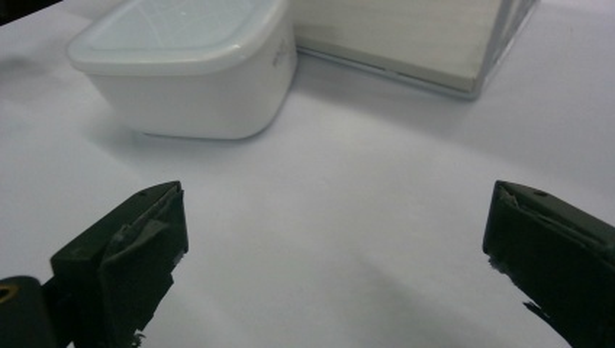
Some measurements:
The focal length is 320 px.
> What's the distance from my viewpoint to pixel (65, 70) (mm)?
309 mm or so.
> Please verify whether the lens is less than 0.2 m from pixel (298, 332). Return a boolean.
True
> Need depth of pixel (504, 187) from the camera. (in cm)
8.3 cm, roughly.
